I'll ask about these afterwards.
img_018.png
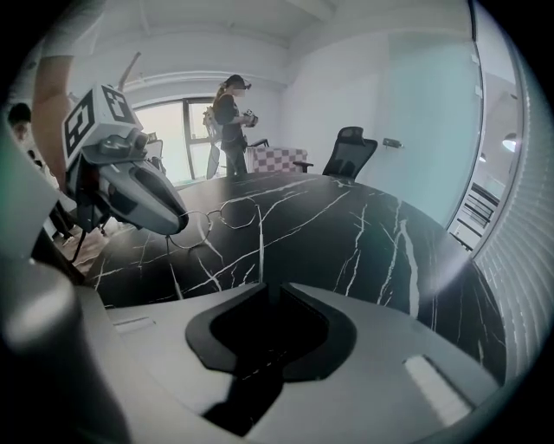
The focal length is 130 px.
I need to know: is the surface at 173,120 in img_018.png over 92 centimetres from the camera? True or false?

true

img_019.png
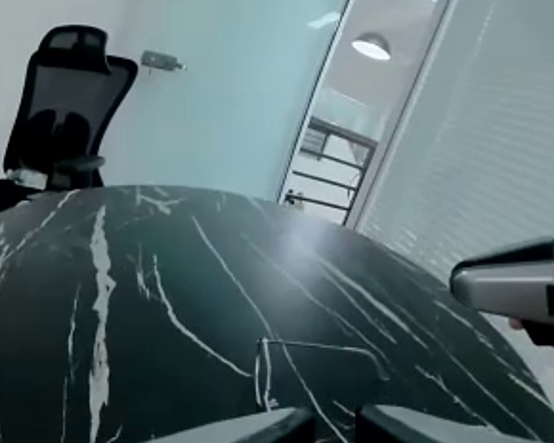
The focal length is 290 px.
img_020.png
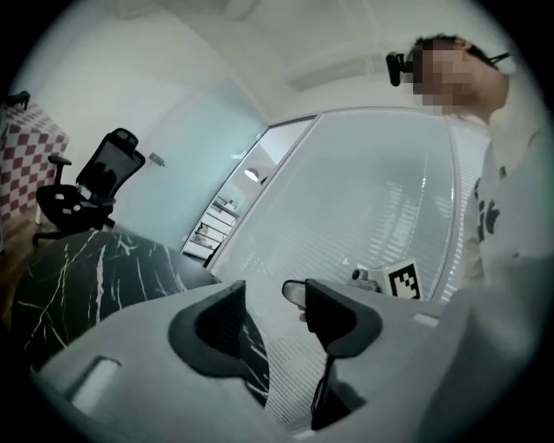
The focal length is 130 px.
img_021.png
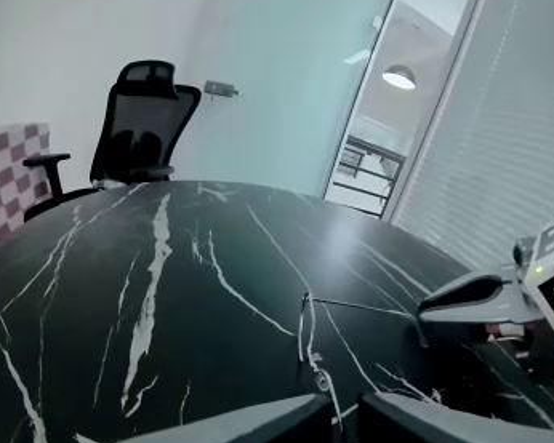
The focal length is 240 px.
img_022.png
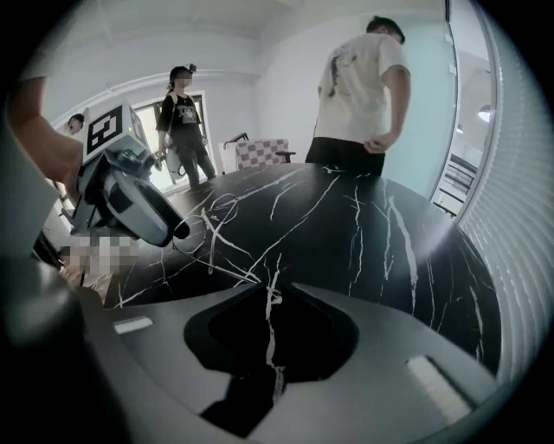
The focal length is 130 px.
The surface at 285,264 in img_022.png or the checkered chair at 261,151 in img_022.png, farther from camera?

checkered chair at 261,151 in img_022.png

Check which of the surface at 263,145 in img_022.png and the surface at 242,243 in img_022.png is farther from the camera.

surface at 263,145 in img_022.png

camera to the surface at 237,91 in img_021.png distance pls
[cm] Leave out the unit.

152.2

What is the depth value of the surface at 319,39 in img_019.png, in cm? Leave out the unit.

160.0

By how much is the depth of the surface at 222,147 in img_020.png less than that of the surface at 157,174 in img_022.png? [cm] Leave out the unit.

54.7

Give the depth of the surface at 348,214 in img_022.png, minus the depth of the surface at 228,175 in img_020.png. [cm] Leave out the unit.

-151.2

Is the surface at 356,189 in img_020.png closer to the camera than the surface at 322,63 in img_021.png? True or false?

true

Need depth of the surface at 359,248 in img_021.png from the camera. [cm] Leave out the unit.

39.0

